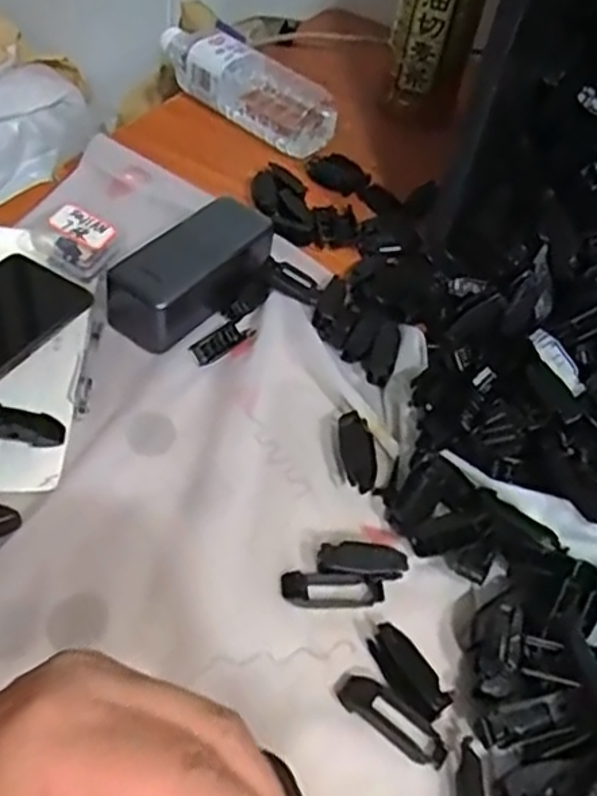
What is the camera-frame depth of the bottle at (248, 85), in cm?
76.2
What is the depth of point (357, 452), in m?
0.49
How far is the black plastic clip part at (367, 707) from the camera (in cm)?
39.0
